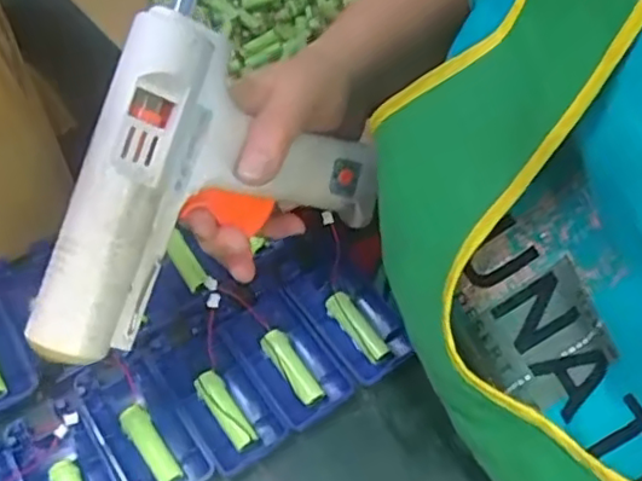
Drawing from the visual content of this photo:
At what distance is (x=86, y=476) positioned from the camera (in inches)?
15.83

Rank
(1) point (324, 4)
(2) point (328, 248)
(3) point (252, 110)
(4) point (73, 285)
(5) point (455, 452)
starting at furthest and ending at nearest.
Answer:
(1) point (324, 4), (2) point (328, 248), (5) point (455, 452), (3) point (252, 110), (4) point (73, 285)

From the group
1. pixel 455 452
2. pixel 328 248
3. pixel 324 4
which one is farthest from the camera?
pixel 324 4

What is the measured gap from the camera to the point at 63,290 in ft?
1.10

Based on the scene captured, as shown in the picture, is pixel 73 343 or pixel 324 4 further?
pixel 324 4

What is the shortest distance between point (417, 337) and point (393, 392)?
0.349 ft

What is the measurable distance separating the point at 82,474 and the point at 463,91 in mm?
290

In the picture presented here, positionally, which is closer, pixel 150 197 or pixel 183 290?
pixel 150 197

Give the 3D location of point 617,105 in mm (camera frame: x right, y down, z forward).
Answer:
(100, -45, 247)

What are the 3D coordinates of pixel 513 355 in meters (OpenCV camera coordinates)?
(0.080, 0.048, 0.303)

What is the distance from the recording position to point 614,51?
0.781 ft

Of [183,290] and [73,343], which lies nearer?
[73,343]

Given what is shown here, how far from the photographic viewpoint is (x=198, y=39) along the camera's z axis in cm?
33.8

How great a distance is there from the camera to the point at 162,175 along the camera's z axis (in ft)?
1.12

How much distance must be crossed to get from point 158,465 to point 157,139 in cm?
18.7

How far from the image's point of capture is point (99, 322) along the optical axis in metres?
0.34

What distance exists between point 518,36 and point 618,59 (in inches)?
2.81

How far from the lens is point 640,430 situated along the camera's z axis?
0.27m

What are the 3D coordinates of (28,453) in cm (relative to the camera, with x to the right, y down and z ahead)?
(-16.5, 12.0, 40.4)

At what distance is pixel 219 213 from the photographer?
0.38 meters

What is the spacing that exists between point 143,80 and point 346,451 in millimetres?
233

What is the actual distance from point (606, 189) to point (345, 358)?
0.21 metres

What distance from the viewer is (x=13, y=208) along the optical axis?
1.392 feet
